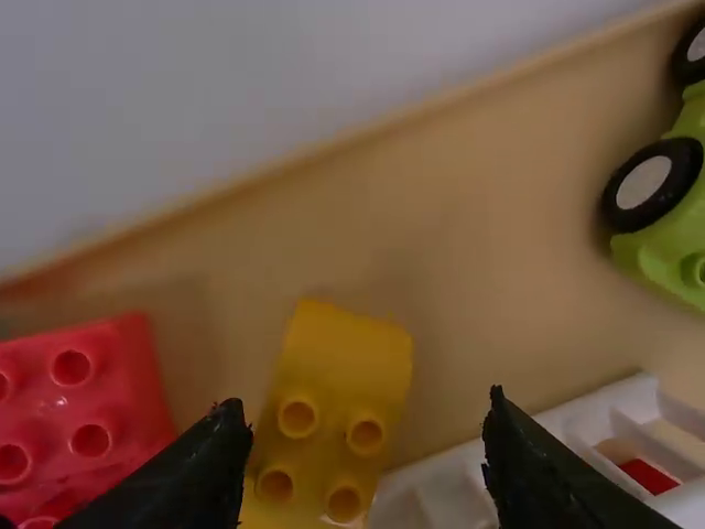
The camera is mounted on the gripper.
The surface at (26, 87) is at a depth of 109 millimeters.
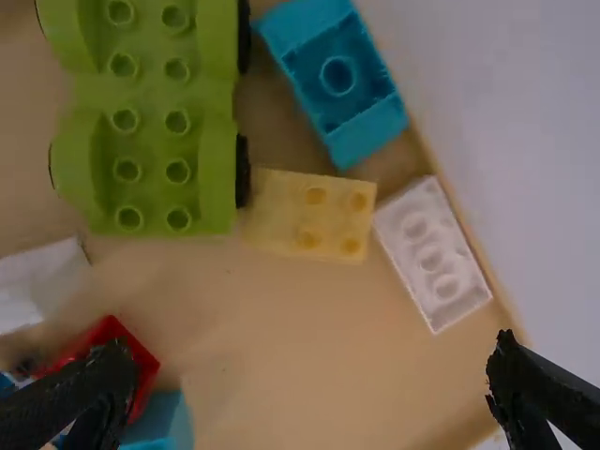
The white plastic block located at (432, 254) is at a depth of 156 millimeters.
